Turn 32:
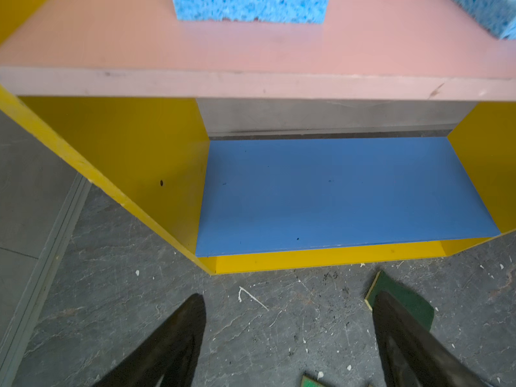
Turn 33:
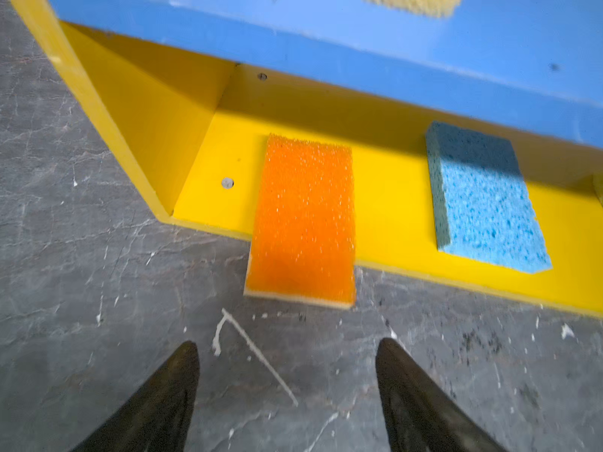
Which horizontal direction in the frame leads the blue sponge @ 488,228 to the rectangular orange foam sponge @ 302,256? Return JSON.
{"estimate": "left"}
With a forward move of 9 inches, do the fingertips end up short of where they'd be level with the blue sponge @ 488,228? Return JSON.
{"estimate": false}
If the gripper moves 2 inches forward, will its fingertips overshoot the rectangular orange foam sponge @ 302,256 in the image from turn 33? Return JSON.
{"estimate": false}
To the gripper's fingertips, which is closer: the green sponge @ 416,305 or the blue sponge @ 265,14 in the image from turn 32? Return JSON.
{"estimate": "blue sponge"}
